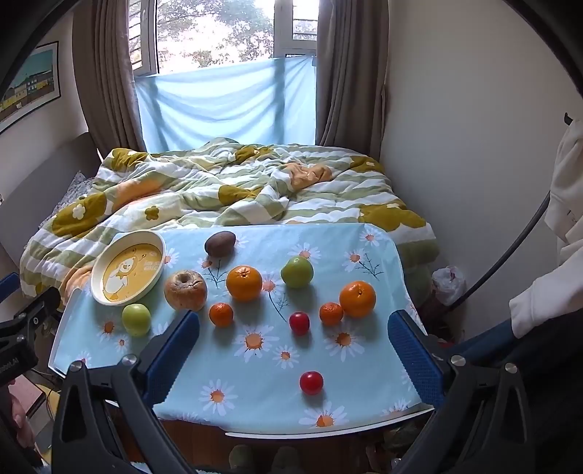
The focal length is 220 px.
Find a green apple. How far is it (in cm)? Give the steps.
Position in the image: (296, 274)
Edge pixels: (287, 285), (308, 260)
Size in the image = √((308 − 287)² + (285 − 260)²) = 33 px
True size ≈ 5.2 cm
Depth = focal length × true size / size in the image = 220 × 5.2 / 33 = 34.7 cm
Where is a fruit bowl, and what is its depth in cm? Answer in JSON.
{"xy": [128, 267], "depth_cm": 39.4}
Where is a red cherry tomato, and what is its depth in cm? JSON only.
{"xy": [310, 380], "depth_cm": 25.0}
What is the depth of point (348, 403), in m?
0.244
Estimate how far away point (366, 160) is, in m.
1.161
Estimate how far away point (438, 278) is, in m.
0.732
